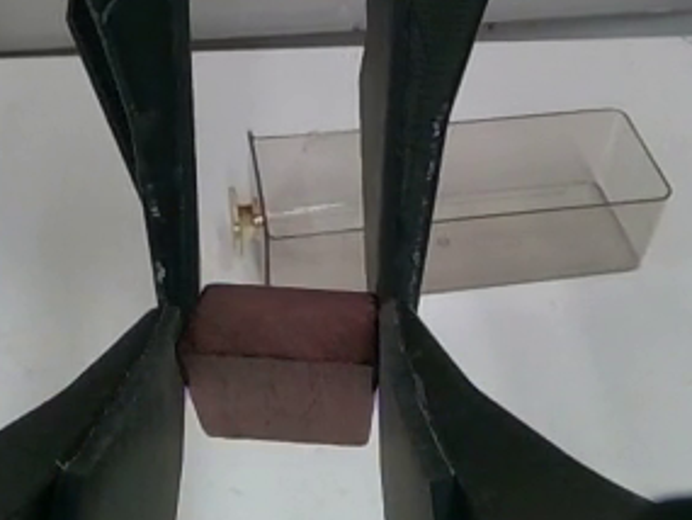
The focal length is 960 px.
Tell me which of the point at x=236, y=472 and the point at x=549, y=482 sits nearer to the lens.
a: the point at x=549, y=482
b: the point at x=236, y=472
a
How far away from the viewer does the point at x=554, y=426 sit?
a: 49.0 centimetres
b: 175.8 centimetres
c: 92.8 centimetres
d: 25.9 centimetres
a
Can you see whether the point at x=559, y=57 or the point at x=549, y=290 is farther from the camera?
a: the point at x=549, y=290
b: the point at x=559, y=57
b
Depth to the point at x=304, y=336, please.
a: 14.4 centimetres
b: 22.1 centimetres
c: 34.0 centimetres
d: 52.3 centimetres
a
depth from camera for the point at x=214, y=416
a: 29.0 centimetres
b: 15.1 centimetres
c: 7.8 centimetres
b
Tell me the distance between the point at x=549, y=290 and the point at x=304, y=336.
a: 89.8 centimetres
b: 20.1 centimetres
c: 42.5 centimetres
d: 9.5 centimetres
c
